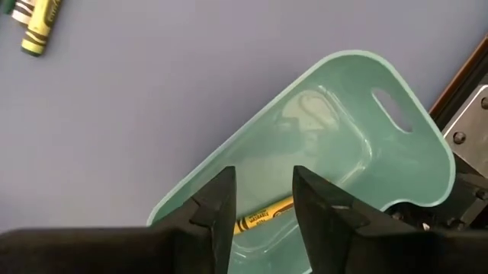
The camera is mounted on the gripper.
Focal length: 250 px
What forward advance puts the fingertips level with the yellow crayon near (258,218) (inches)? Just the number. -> 2.0
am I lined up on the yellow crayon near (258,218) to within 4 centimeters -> no
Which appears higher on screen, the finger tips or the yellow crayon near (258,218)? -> the finger tips
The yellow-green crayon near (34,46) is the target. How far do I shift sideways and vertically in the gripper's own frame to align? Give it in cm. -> 13.4 to the left, then 5.4 up
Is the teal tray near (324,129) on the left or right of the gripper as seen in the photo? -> right
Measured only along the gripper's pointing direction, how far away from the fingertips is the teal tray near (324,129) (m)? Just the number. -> 0.074
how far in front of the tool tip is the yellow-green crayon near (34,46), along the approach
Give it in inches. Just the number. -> 2.3
